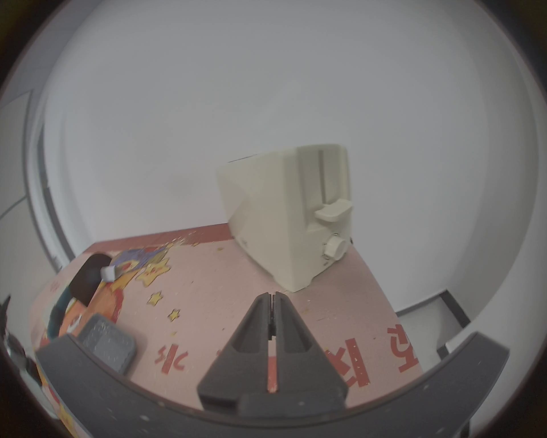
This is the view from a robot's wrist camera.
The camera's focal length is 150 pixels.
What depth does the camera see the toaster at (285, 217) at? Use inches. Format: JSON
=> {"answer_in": 5.4}
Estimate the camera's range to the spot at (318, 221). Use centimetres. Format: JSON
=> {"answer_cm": 15.2}
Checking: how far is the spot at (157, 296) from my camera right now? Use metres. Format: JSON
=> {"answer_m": 0.186}
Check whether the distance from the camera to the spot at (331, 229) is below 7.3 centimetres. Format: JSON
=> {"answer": false}
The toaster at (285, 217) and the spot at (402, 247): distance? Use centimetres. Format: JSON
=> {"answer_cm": 51.1}
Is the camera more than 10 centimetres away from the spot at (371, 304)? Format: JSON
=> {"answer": true}
